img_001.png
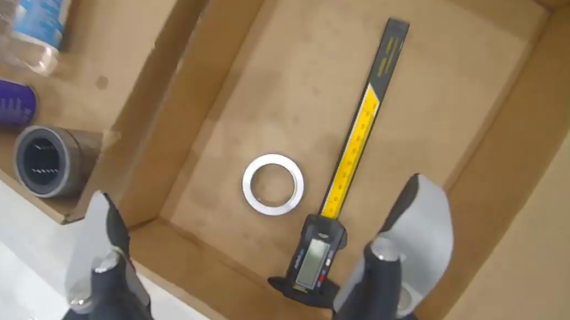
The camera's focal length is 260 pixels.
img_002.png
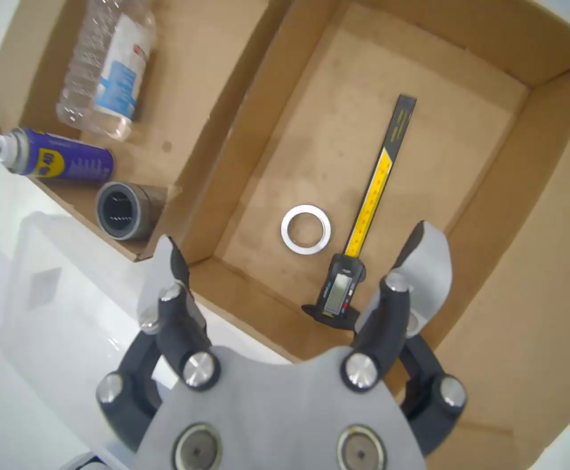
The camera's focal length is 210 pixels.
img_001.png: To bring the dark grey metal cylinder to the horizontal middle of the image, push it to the right.
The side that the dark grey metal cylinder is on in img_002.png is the left.
